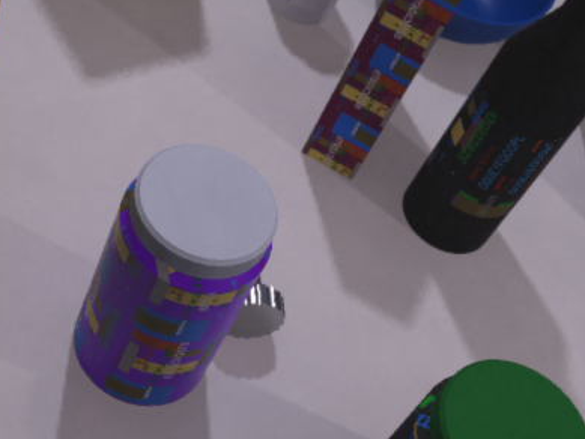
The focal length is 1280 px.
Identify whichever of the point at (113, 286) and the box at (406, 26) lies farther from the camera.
the box at (406, 26)

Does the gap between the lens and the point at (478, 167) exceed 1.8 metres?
no

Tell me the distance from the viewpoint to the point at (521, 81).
approximately 0.702 metres

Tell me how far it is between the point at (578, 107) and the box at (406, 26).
approximately 0.103 metres

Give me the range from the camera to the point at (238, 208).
approximately 0.590 metres

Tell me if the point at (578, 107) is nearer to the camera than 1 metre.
yes

